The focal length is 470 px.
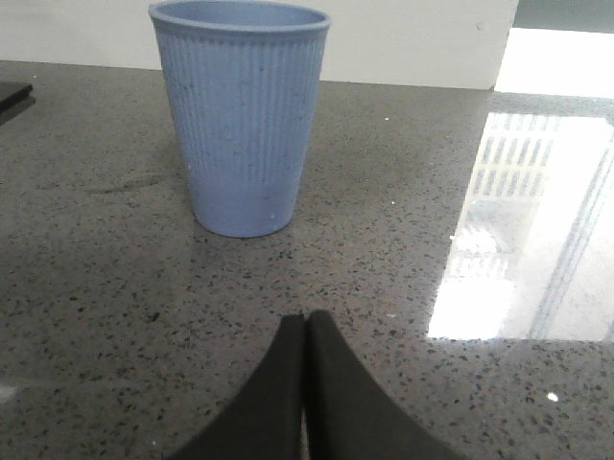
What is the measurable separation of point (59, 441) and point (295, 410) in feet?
0.38

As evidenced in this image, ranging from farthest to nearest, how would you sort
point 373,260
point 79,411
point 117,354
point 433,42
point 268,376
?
point 433,42, point 373,260, point 117,354, point 79,411, point 268,376

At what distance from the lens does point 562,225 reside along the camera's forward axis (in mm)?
290

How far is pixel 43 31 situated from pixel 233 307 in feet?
1.51

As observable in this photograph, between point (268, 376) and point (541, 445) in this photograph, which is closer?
point (268, 376)

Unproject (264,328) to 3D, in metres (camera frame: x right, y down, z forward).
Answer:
(-0.019, 0.045, 0.196)

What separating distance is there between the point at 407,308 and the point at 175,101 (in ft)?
0.47

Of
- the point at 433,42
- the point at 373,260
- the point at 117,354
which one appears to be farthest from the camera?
the point at 433,42

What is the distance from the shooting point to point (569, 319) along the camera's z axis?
21.5cm

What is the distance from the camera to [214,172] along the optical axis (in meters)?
0.22

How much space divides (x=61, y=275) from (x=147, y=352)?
67mm

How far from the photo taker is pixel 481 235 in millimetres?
274

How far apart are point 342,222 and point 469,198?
97 millimetres

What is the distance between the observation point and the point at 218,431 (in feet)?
0.21

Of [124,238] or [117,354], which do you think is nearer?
[117,354]

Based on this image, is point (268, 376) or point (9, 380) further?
point (9, 380)

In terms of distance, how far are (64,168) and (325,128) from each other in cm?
20.6

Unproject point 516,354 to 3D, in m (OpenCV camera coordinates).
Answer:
(0.084, 0.055, 0.194)

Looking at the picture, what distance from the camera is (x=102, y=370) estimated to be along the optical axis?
17.3 centimetres

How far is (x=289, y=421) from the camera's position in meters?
0.07

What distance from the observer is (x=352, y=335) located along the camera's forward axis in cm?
19.6

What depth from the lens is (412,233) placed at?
26.9 centimetres

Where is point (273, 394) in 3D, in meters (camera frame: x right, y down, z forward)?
(-0.006, 0.027, 0.073)
